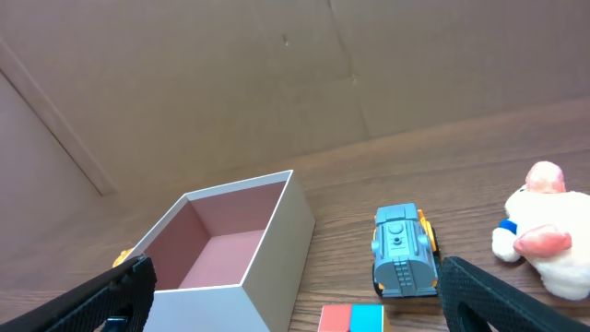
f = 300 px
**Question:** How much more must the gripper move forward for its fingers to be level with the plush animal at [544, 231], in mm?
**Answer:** Around 108 millimetres.

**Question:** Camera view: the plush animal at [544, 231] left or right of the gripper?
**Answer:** Right.

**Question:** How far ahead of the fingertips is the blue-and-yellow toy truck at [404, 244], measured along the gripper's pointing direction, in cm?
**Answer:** Around 12.7 centimetres.

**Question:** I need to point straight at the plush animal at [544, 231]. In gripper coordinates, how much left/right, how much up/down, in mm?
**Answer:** Right: 186 millimetres and down: 65 millimetres.

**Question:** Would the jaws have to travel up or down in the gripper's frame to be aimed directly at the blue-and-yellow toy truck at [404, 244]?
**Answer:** Down.

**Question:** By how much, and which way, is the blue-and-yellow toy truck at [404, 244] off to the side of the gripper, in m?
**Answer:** Right: 0.092 metres.

